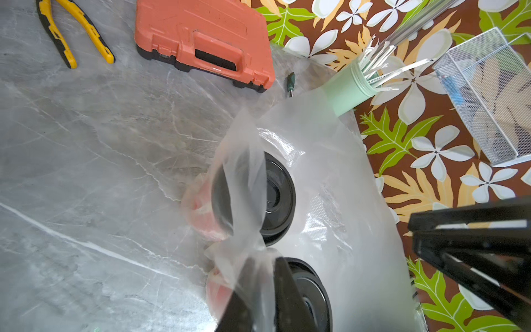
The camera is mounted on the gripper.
Camera distance of the orange toolbox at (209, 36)?
a. 18.7 cm
b. 34.9 cm
=> b
Say the move that gets the fingers lined up with the orange toolbox.
a. left by 10.3 cm, up by 13.1 cm
b. left by 10.3 cm, down by 13.1 cm
c. right by 10.3 cm, down by 13.1 cm
d. right by 10.3 cm, up by 13.1 cm
=> a
